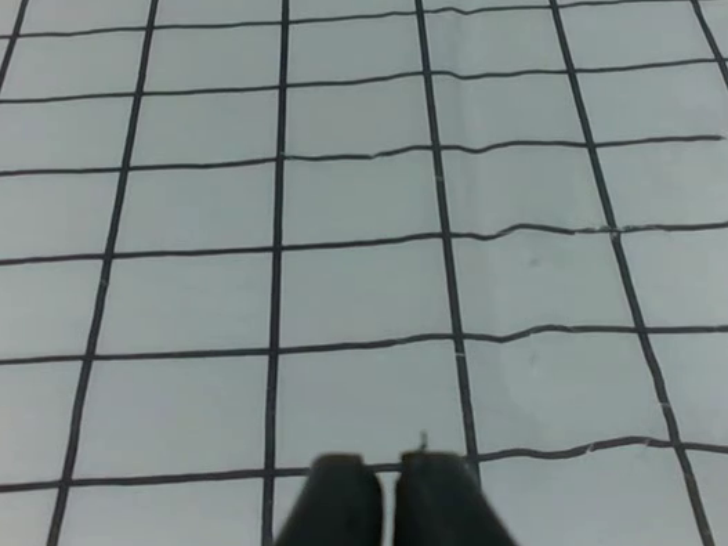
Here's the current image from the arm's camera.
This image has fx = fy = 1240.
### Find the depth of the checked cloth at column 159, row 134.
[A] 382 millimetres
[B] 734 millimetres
[A] 382 millimetres

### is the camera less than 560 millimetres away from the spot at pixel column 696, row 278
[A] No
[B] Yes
[B] Yes

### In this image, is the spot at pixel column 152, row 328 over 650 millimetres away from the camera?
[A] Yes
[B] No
[B] No

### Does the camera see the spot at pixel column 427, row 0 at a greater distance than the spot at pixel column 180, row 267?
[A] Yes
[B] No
[A] Yes

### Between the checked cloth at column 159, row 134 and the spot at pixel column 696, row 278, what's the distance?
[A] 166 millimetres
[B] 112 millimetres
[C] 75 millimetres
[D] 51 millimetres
[A] 166 millimetres

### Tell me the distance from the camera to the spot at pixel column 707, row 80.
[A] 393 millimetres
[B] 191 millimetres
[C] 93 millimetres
[A] 393 millimetres

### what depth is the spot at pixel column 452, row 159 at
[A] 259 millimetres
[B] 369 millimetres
[B] 369 millimetres

